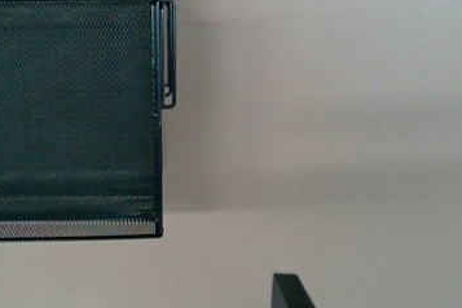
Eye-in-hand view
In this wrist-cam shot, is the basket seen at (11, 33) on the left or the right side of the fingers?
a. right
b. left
b

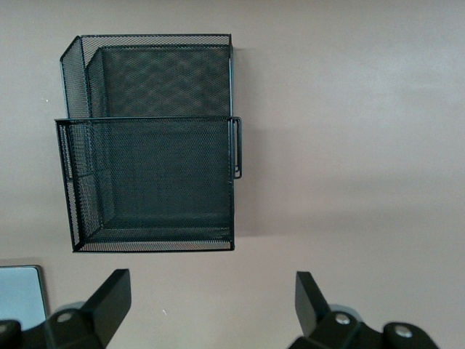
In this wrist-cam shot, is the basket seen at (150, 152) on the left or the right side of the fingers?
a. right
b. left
b

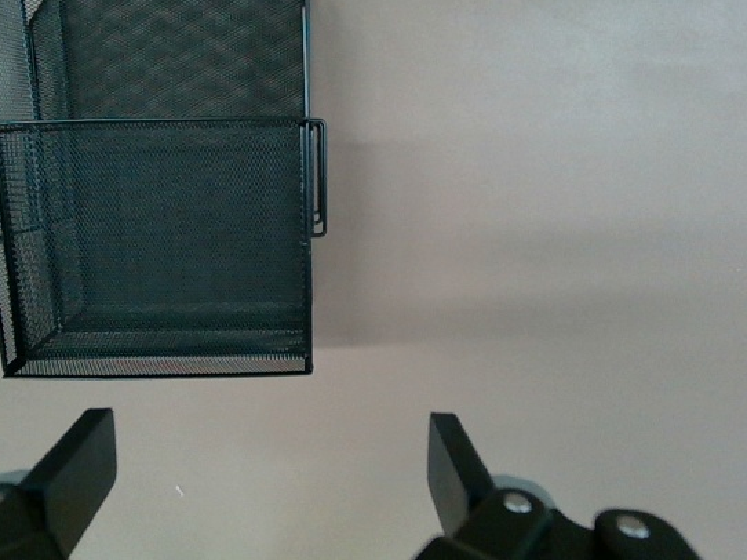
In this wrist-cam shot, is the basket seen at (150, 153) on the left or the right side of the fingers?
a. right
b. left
b

